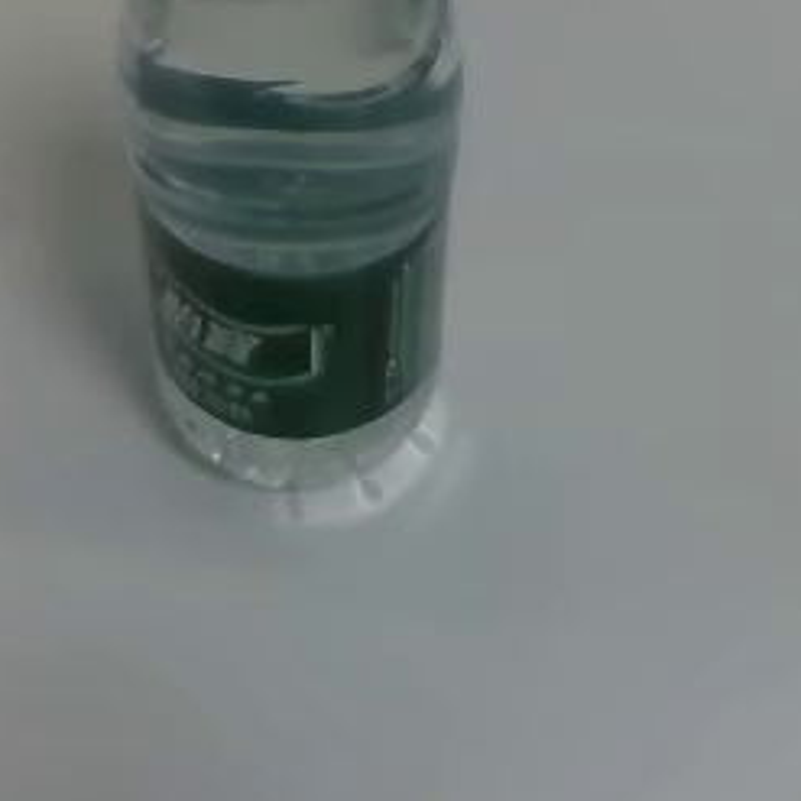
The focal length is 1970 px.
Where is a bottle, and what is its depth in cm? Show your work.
Location: (286, 37)
Edge pixels: (124, 76), (458, 76)
Span in the image = 458 - 124 = 334 px
Actual span: about 5.6 cm
Depth = focal length * actual span / span in the image = 1970 * 5.6 / 334 = 33.0 cm
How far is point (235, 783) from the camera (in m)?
0.383
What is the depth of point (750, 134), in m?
0.497
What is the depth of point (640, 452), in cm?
43.8
